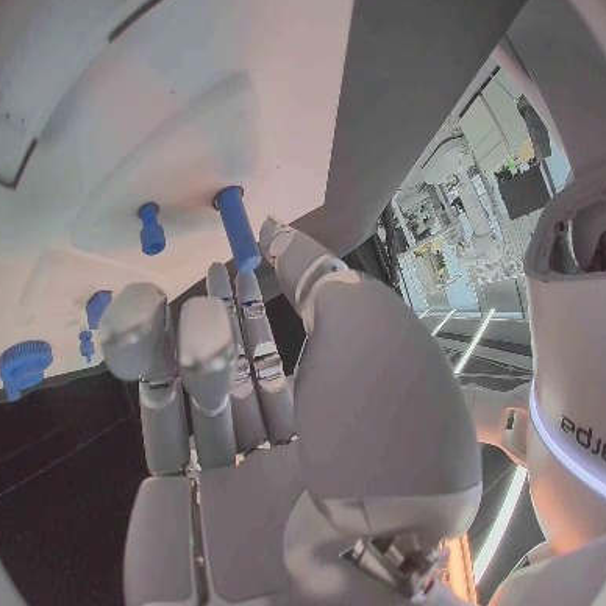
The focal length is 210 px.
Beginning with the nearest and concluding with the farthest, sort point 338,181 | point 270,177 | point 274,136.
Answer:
point 274,136
point 270,177
point 338,181

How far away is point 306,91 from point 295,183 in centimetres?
7.7

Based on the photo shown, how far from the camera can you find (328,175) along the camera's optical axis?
7.20 inches

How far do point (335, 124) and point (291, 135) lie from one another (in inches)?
1.29

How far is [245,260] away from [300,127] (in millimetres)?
73

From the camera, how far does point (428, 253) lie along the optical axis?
2.707 m

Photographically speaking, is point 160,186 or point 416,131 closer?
point 160,186

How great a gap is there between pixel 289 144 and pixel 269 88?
0.043 m

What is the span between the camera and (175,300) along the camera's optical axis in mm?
236

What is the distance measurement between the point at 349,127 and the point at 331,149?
0.79 inches

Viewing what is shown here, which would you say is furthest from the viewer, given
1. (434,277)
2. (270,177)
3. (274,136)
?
(434,277)

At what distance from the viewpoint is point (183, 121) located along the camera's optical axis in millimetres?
68

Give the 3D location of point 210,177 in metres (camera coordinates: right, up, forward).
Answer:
(-0.053, 0.058, 0.107)

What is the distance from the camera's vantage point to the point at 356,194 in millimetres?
258

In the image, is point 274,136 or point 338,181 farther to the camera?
point 338,181

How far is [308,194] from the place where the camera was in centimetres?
19.5

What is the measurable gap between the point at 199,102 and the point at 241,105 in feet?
0.068

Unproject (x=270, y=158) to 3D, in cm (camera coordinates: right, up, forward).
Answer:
(-2.1, 7.4, 12.4)

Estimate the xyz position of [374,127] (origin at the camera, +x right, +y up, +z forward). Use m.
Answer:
(0.057, 0.115, 0.145)

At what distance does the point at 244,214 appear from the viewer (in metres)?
0.120

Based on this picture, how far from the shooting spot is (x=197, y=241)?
0.507 feet

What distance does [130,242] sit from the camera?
4.09 inches

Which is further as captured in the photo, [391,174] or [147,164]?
[391,174]
